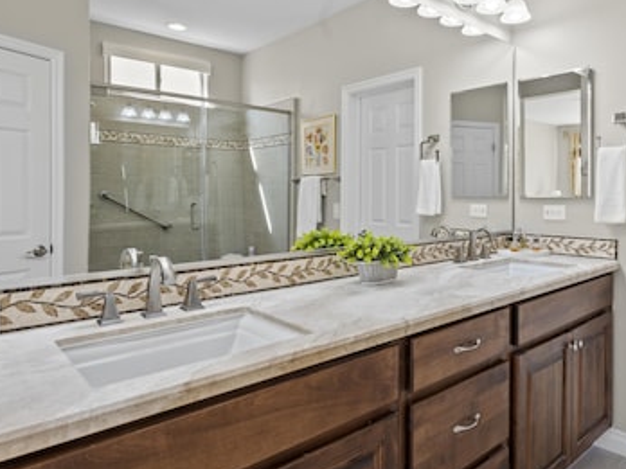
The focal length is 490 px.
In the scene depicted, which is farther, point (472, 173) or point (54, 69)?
point (472, 173)

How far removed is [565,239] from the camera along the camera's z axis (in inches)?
96.4

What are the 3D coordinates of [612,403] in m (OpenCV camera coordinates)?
(1.47, 0.83, 2.27)

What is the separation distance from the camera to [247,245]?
5.66 ft

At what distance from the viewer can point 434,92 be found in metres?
2.30

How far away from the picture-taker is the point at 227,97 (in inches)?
64.3

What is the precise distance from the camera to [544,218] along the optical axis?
8.37 feet

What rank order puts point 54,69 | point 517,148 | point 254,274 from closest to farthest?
point 54,69
point 254,274
point 517,148

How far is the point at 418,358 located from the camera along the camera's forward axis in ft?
4.42

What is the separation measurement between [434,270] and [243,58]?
1188 mm

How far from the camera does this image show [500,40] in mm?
2574

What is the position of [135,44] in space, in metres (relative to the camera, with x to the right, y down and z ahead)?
(-0.50, -0.56, 1.49)

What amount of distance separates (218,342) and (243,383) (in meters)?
0.44

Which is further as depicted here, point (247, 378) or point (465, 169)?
point (465, 169)

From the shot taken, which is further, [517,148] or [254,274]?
[517,148]

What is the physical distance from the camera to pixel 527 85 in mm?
2548

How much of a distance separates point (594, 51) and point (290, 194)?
1.73m

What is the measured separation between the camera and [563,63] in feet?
7.81

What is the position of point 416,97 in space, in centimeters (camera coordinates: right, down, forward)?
(49, -64, 222)

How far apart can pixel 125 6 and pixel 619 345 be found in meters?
2.47

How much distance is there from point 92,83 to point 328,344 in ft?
3.16

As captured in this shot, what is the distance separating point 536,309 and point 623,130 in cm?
109

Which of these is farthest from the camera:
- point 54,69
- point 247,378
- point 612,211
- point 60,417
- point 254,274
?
point 612,211
